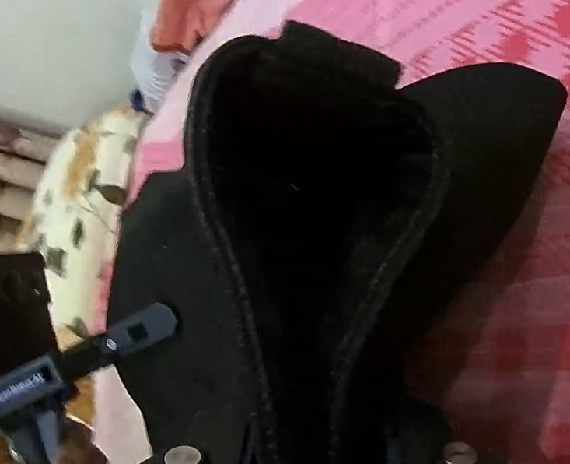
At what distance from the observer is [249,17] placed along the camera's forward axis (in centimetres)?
48.1

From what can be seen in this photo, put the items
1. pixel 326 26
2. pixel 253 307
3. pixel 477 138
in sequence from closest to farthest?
1. pixel 253 307
2. pixel 477 138
3. pixel 326 26

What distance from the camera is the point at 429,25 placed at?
0.20m

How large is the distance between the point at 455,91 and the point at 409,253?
6.2 cm

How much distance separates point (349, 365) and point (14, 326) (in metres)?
0.28

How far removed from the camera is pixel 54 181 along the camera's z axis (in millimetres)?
998

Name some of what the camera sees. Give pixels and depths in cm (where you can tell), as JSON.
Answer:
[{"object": "pants", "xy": [318, 258]}, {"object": "floral pillow", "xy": [85, 181], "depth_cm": 86.5}]

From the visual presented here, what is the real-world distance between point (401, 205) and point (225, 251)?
3.9 centimetres

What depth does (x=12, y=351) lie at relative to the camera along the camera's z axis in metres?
0.27

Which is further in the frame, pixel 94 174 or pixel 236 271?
pixel 94 174

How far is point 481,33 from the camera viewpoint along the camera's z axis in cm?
16.8

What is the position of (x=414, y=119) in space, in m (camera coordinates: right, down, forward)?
(0.027, -0.024, 0.097)

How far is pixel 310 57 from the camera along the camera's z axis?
3.59 inches

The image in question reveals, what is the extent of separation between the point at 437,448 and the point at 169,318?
0.19 m

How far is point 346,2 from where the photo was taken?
0.927 feet

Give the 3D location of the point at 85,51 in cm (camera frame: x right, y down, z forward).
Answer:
(-44.4, -39.5, 93.8)

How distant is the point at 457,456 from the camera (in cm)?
8.0

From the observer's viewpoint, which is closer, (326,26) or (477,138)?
(477,138)
